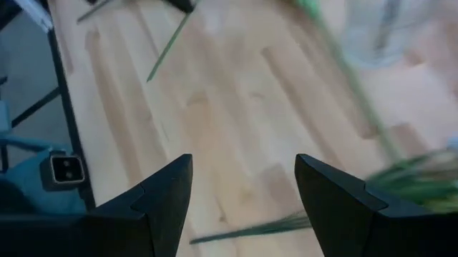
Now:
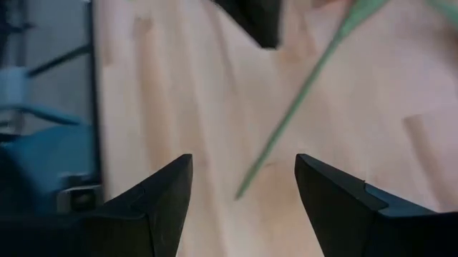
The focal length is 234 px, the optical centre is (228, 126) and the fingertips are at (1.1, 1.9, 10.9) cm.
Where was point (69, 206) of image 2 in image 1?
[52, 172]
